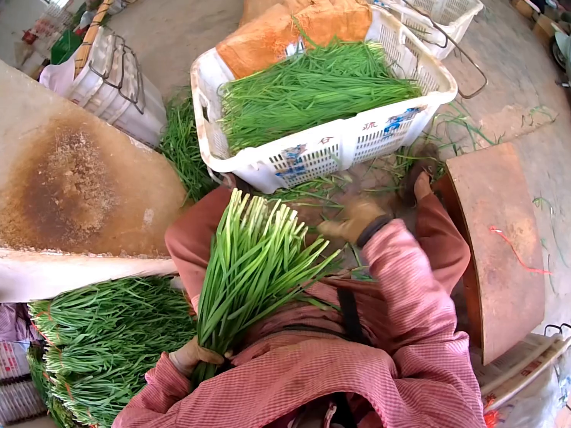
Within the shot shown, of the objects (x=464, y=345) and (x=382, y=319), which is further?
(x=382, y=319)

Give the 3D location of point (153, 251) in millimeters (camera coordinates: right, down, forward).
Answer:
(-323, 90, 509)

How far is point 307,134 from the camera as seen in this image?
1.601ft

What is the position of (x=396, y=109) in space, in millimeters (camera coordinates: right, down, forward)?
(254, -239, 458)

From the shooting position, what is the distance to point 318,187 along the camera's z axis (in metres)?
0.825

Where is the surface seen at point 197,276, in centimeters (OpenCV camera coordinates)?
(-17.4, 12.4, 43.4)

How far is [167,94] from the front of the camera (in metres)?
1.081

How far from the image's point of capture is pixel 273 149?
497 millimetres

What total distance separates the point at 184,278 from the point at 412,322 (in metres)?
0.431

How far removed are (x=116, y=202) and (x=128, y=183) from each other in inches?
3.18

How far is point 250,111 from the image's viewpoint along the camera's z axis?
25.76 inches

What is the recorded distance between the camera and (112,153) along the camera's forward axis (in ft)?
1.568

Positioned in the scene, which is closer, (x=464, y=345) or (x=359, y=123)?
(x=464, y=345)

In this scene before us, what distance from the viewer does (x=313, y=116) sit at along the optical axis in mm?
599

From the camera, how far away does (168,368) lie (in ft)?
0.989

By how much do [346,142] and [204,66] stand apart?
0.530 m

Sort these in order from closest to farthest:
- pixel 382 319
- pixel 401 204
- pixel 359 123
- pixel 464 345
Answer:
pixel 464 345
pixel 382 319
pixel 359 123
pixel 401 204

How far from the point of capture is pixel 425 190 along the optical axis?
649 millimetres

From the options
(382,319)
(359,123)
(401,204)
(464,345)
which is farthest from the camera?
(401,204)

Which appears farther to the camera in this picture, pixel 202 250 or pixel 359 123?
pixel 359 123

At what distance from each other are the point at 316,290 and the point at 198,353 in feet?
0.818

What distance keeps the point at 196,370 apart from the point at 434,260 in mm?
484

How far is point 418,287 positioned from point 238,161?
1.438 ft
